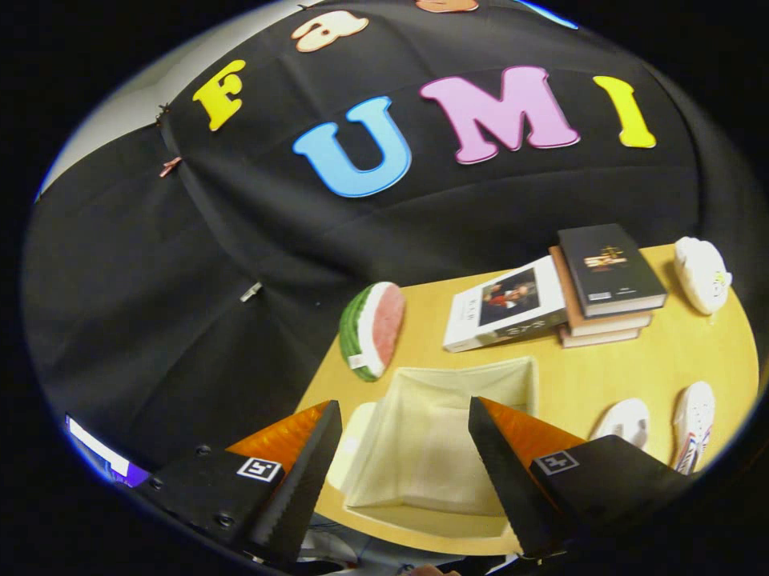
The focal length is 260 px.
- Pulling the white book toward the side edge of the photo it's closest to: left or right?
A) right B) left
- A
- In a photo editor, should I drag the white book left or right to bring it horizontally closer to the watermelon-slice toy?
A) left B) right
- A
